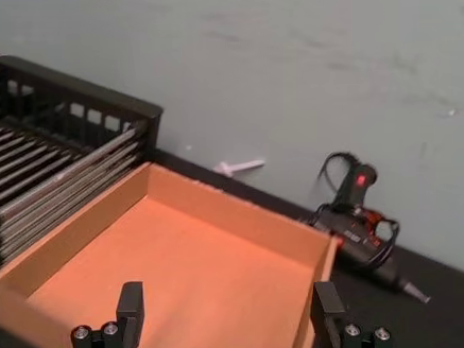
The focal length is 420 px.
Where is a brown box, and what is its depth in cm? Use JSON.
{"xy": [226, 268], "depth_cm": 37.1}
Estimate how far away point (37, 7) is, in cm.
56.2
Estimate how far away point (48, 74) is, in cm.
46.2
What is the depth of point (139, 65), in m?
0.525
